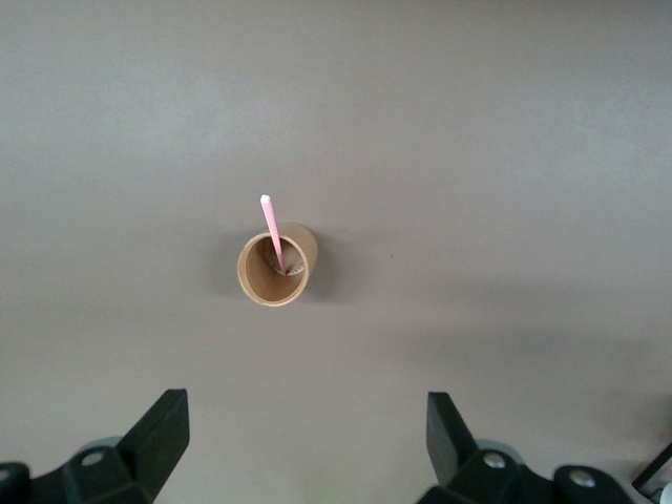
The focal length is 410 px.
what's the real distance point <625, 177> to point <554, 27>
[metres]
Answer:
0.216 metres
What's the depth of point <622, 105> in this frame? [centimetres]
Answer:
51.9 centimetres
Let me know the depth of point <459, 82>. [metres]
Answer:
0.521 metres
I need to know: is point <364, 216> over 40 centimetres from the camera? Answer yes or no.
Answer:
yes
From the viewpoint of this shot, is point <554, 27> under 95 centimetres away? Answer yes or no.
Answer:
yes
